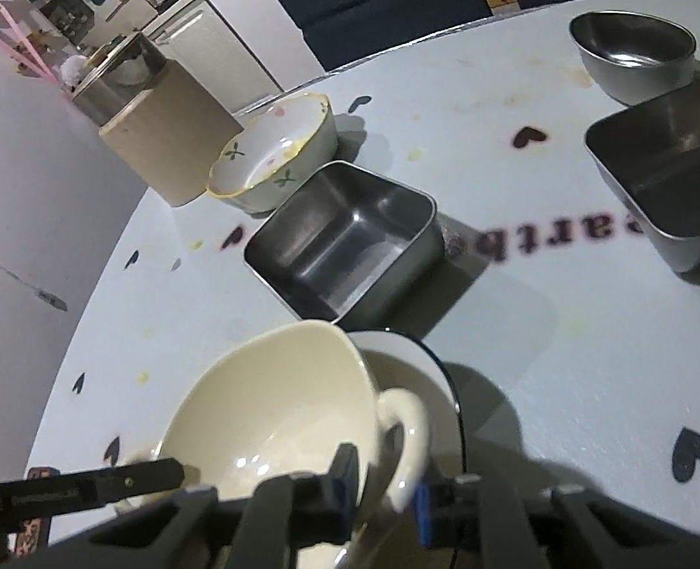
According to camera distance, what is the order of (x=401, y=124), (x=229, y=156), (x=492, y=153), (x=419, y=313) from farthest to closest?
(x=229, y=156) > (x=401, y=124) > (x=492, y=153) > (x=419, y=313)

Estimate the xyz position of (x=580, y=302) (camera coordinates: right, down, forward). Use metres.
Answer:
(0.125, 0.007, 0.236)

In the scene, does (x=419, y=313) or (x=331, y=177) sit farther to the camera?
(x=331, y=177)

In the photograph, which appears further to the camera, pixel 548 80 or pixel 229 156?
pixel 229 156

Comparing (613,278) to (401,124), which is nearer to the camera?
(613,278)

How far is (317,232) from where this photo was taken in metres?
0.38

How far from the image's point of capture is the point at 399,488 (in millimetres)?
114

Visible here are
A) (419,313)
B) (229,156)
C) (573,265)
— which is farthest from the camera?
(229,156)

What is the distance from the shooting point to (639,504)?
0.534ft

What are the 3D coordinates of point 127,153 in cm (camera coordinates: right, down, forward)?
(-28.2, -17.3, 54.4)

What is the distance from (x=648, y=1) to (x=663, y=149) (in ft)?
0.91

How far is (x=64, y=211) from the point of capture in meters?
0.99

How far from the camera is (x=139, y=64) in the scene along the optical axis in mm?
475

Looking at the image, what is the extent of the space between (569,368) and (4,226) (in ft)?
3.63

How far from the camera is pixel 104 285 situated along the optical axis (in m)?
0.63

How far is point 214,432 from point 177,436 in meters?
0.02

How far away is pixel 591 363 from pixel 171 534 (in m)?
0.21

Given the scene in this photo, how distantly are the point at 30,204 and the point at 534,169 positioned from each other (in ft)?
3.50

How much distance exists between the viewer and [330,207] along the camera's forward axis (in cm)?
37.4

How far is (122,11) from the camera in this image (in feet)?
8.29

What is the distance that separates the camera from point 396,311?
0.30m

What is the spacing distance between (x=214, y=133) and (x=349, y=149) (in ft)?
0.71

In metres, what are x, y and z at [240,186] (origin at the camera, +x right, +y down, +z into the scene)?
(-0.121, -0.110, 0.509)
